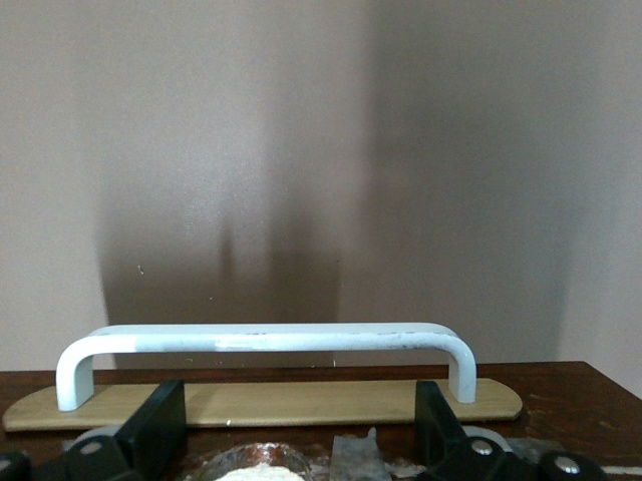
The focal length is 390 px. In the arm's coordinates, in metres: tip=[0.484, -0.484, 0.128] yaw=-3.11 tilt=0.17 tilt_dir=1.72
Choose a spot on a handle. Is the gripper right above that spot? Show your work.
Handle: at (263, 339)
Spot straight below the gripper: (299, 391)
Offset right in the picture ≈ -0.013 m
Offset up in the picture ≈ 0.025 m
Picture right, in the arm's axes = (cos(yaw), sin(yaw)) = (cos(-3.11), sin(-3.11)) = (-1.000, -0.032)
Picture up, in the arm's axes = (-sin(yaw), cos(yaw)) = (0.032, -1.000)
Move = offset right × picture right + offset up × picture up = -0.013 × (-1.000, -0.032) + 0.025 × (0.032, -1.000) = (0.014, -0.025) m
Target = tip + move = (0.484, -0.484) + (0.014, -0.025) = (0.498, -0.509) m
Length of the move = √(0.014² + (-0.025)²) = 0.029 m
Lined up (within 0.02 m)? 0.029 ≥ 0.02, so no
